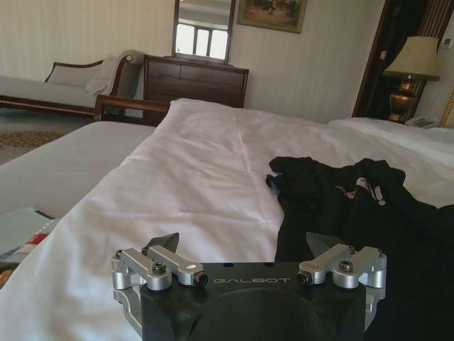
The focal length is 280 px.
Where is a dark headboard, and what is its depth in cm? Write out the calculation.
Position in the image: (172, 78)
Edge pixels: (144, 78), (246, 85)
Apparent size = √((246 - 144)² + (85 - 78)²) = 102 px
Physical size ≈ 113.5 cm
Distance from the camera = focal length · physical size / apparent size = 280 · 113.5 / 102 = 311.6 cm
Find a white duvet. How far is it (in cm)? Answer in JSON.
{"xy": [191, 181], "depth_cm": 55.4}
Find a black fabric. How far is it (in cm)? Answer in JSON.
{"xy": [360, 204], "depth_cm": 55.5}
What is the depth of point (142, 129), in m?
1.635
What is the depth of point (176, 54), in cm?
343.3
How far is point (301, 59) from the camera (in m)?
3.570
